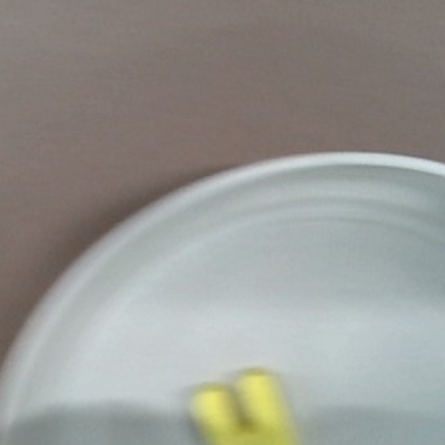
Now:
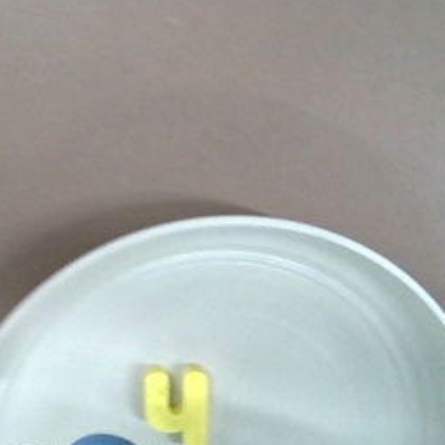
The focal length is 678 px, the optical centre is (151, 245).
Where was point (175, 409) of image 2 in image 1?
[247, 427]
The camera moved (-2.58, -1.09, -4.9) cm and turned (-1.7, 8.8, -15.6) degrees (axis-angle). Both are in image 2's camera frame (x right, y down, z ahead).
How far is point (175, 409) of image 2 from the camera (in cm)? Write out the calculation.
Same point in image 1: (247, 427)
Lens distortion: small
Without the rotation = (247, 427) rotated by (1.7, -8.8, 15.6) degrees = (94, 410)
Shift in x = 94 − 175 = -81 px
Pixels from centre = 94 − 151 = -57 px
Depth = (focal length × move right − pixels from centre × move ahead) / shift = (678 × (-2.58) − (-57) × (-4.9)) / (-81) = (-1749.24 − 279.3) / (-81) = -2028.54 / (-81) = 25.0 cm
